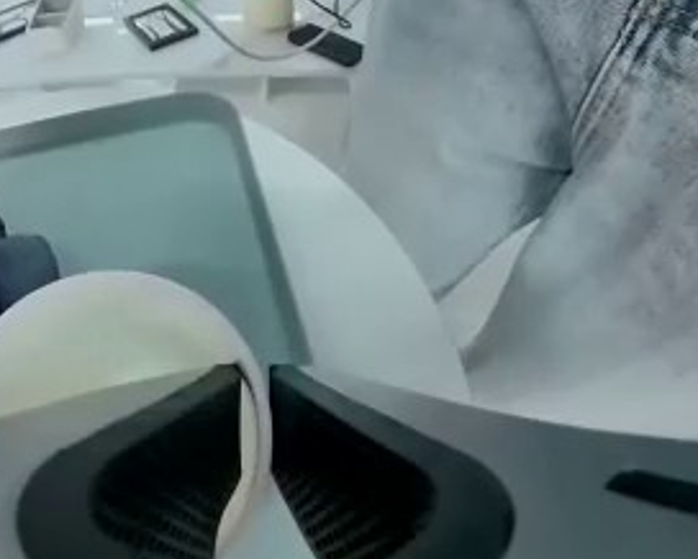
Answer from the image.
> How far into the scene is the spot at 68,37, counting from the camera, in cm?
about 52.3 cm
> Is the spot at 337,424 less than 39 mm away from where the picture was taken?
no
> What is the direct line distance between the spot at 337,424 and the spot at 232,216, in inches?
about 5.9 in
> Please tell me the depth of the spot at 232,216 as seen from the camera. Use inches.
about 8.2 in
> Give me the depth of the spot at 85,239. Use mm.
about 184 mm
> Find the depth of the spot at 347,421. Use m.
about 0.084 m
